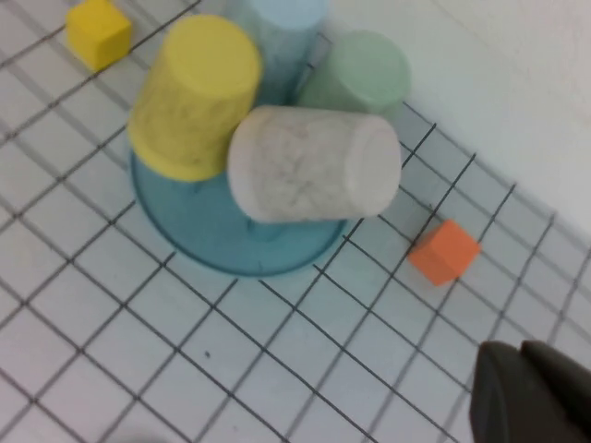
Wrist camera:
In a top-to-bottom list of what's in the photo, would the orange cube at x=443, y=250 be placed ahead of the cup?
1: yes 2: no
2
For a person standing opposite the camera and facing it, which side of the orange cube at x=443, y=250 is the cup on from their point of view, left or right?
1: right 2: left
1
If a laser dot intended for the cup fell on the orange cube at x=443, y=250, would the dot be off to the left or right of where it should be?
1: left 2: right
2
